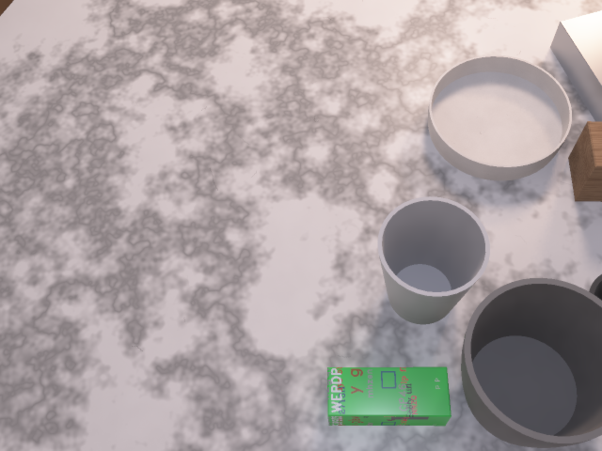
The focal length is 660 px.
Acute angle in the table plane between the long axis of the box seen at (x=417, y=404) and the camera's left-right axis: 1 deg
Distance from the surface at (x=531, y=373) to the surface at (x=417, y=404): 9.9 cm
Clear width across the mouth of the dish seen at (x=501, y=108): 11.8 cm
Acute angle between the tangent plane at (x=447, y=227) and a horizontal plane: 82 deg
